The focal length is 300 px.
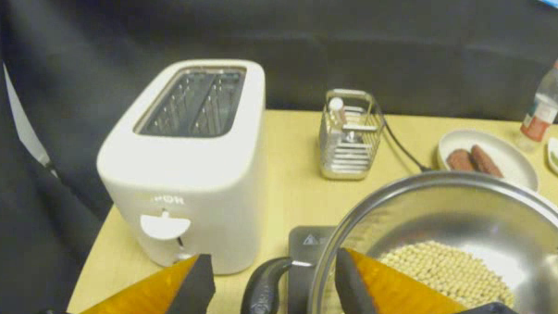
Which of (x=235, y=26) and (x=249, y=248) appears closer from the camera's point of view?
(x=249, y=248)

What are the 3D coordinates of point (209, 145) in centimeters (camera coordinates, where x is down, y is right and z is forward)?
(-0.8, -4.8, 20.0)

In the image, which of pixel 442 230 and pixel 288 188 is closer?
pixel 442 230

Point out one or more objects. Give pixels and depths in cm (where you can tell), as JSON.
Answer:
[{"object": "wire basket", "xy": [349, 135]}, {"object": "white toaster", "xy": [190, 162], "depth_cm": 18.7}]

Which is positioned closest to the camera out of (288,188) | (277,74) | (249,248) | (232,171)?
(232,171)

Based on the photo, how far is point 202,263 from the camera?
14.3cm

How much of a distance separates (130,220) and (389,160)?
0.35 m

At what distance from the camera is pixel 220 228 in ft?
0.70

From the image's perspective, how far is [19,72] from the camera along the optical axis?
1.474 ft

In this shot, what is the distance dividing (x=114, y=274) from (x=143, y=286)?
0.21m

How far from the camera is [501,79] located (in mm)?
438

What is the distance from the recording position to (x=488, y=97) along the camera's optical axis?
1.559ft

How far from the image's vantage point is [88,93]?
0.51 metres

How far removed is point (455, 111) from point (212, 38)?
1.596ft

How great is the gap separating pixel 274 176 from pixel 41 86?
57.0 centimetres

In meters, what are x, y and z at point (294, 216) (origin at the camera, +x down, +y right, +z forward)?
(0.077, 0.018, 0.332)

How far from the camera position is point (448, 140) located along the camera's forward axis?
416 mm

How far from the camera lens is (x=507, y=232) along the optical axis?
0.22 metres
